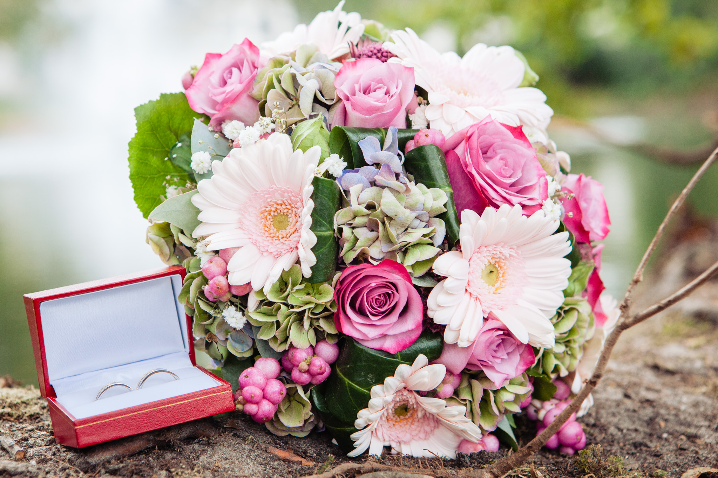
(1) Longest side of the wedding ring at (152,373) — how long? Reply in plain English.
Solution: close to 0.018 m
(2) Find the distance between the rolled leaf at (370,372) and the white gerbera daisy at (470,84). Reply in plain English.
Solution: Close to 0.173 m.
(3) how long is the white gerbera daisy at (470,84) actually, not in the image
Reply in plain English.
Solution: I make the white gerbera daisy at (470,84) about 0.103 m.
